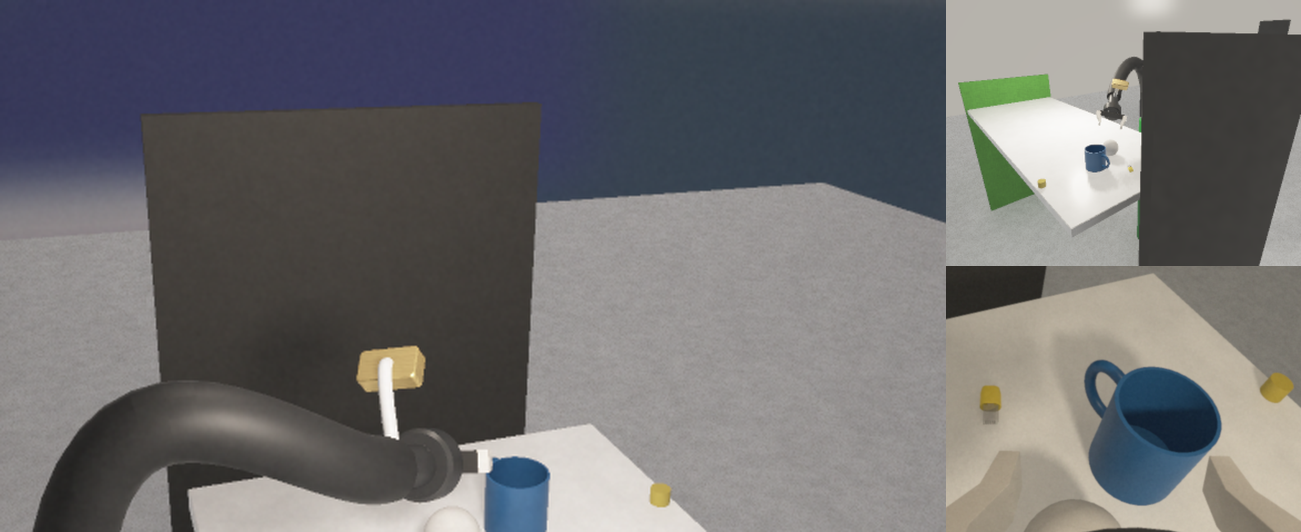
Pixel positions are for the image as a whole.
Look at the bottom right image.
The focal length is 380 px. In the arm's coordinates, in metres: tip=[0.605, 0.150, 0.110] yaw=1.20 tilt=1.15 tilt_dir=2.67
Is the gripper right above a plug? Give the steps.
Plug: at (990, 404)
Going straight down, the gripper lands at: (1081, 525)
Offset right in the image ≈ -0.066 m
Offset up in the image ≈ 0.115 m
Image right, in the arm's axes = (cos(yaw), sin(yaw)) = (cos(1.20), sin(1.20)) = (0.362, 0.932)
Image up, in the arm's axes = (-sin(yaw), cos(yaw)) = (-0.932, 0.362)
Move = offset right × image right + offset up × image up = -0.066 × (0.362, 0.932) + 0.115 × (-0.932, 0.362) = (-0.131, -0.020) m
Goal = tip + move = (0.605, 0.150) + (-0.131, -0.020) = (0.474, 0.130) m
Distance to move = √((-0.131)² + (-0.020)²) = 0.133 m
Lined up (within 0.02 m)? 0.133 ≥ 0.02, so no
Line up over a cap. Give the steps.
Cap: at (1276, 387)
Going straight down, the gripper lands at: (1081, 525)
Offset right in the image ≈ 0.214 m
Offset up in the image ≈ 0.192 m
Image right, in the arm's axes = (cos(yaw), sin(yaw)) = (cos(1.20), sin(1.20)) = (0.362, 0.932)
Image up, in the arm's axes = (-sin(yaw), cos(yaw)) = (-0.932, 0.362)
Move = offset right × image right + offset up × image up = 0.214 × (0.362, 0.932) + 0.192 × (-0.932, 0.362) = (-0.101, 0.269) m
Goal = tip + move = (0.605, 0.150) + (-0.101, 0.269) = (0.504, 0.419) m
Distance to move = √((-0.101)² + 0.269²) = 0.287 m
Lined up before moving (within 0.02 m)? 0.287 ≥ 0.02, so no
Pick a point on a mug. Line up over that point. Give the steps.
Mug: at (1158, 420)
Going straight down, the gripper lands at: (1081, 525)
Offset right in the image ≈ 0.074 m
Offset up in the image ≈ 0.119 m
Image right, in the arm's axes = (cos(yaw), sin(yaw)) = (cos(1.20), sin(1.20)) = (0.362, 0.932)
Image up, in the arm's axes = (-sin(yaw), cos(yaw)) = (-0.932, 0.362)
Move = offset right × image right + offset up × image up = 0.074 × (0.362, 0.932) + 0.119 × (-0.932, 0.362) = (-0.084, 0.112) m
Goal = tip + move = (0.605, 0.150) + (-0.084, 0.112) = (0.521, 0.262) m
Distance to move = √((-0.084)² + 0.112²) = 0.140 m
Lined up before moving (within 0.02 m)? 0.140 ≥ 0.02, so no
